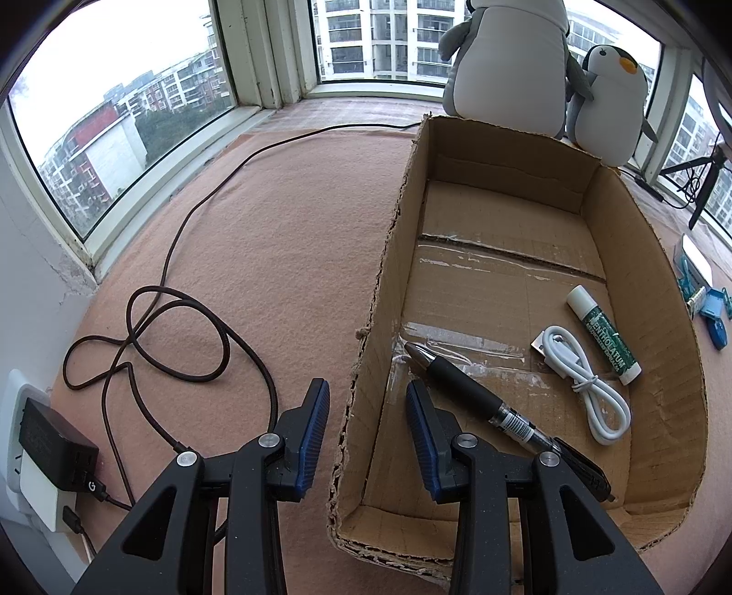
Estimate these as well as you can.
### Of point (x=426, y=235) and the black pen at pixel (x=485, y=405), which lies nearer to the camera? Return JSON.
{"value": "black pen at pixel (x=485, y=405)"}

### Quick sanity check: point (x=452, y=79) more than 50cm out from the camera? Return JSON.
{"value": false}

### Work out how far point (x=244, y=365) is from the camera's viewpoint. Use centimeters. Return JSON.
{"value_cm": 14.7}

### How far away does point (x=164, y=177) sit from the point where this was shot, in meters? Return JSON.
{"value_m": 0.258}

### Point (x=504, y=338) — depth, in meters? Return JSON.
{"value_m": 0.143}

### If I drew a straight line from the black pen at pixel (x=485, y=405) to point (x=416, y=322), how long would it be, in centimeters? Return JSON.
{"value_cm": 5.9}

